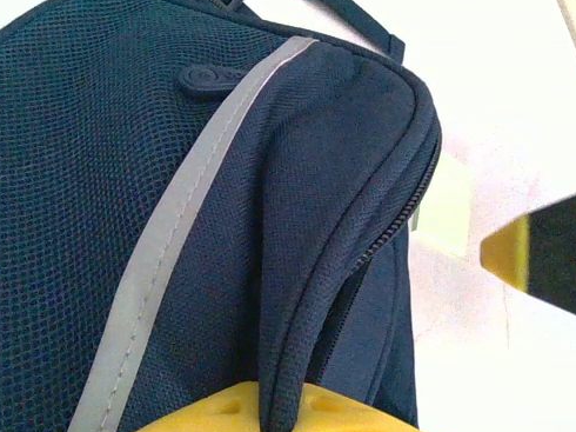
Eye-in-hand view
Operator: How far does the surface at (487, 380) lie from the point of view of this shot (centimetres)? Just the number.
Robot: 34.2
Operator: How far does the surface at (481, 345) lie from the point of view of this shot (centimetres)? Just the number.
Robot: 34.8
Operator: How far does the surface at (255, 390) lie from the point of view of this shot (centimetres)? Just the number.
Robot: 8.5
Operator: How far does the surface at (15, 389) lie from the point of view of this shot (centimetres)? Just the number.
Robot: 9.8
Operator: How far does the surface at (92, 351) lie from the point of view of this shot (centimetres)? Just the number.
Robot: 10.2
Operator: How far does the surface at (20, 47) lie from the point of view of this shot (centimetres)? Just the number.
Robot: 14.1
